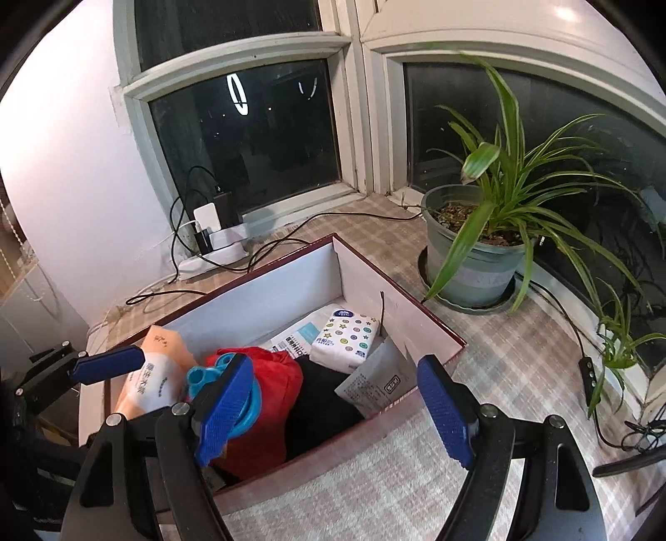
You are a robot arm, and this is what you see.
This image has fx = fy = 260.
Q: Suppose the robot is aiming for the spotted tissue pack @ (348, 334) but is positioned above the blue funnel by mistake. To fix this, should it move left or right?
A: right
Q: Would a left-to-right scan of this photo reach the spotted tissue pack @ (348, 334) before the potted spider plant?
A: yes
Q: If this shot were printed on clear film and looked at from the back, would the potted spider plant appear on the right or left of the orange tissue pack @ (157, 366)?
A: left
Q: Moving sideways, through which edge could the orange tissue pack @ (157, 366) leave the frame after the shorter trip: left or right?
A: left
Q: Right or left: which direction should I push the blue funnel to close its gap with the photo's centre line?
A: right
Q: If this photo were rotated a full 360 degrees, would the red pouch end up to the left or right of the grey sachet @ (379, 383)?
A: left
